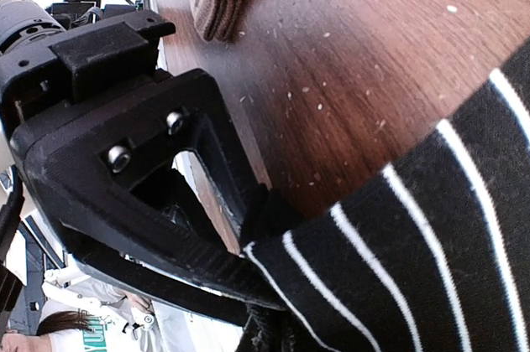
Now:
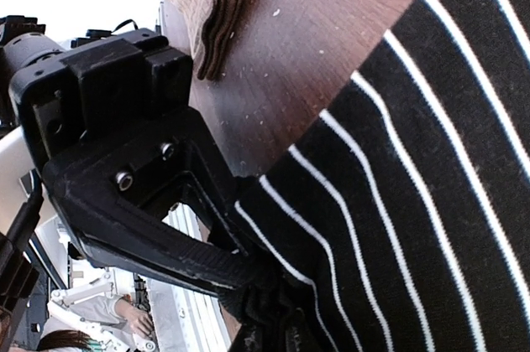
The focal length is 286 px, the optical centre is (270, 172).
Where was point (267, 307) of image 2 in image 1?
moved
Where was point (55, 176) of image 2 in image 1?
moved
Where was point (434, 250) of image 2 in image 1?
on the gripper
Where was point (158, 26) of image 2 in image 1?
out of view
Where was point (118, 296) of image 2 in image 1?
hidden
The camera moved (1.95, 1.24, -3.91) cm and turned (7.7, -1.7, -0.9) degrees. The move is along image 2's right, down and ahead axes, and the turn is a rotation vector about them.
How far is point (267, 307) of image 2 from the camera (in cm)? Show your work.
Same point in image 1: it moved, so can't triangulate
Estimated depth ≈ 8.2 cm
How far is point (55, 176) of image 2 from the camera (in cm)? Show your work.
Same point in image 1: it moved, so can't triangulate
Estimated depth ≈ 7.4 cm
